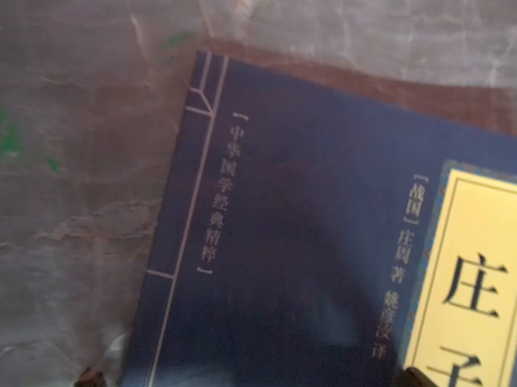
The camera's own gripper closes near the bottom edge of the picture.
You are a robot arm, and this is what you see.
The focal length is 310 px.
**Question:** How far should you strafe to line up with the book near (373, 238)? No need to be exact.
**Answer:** 4 cm to the right

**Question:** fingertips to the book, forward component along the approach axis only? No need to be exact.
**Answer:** 3 cm

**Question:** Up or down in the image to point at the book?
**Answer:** Up

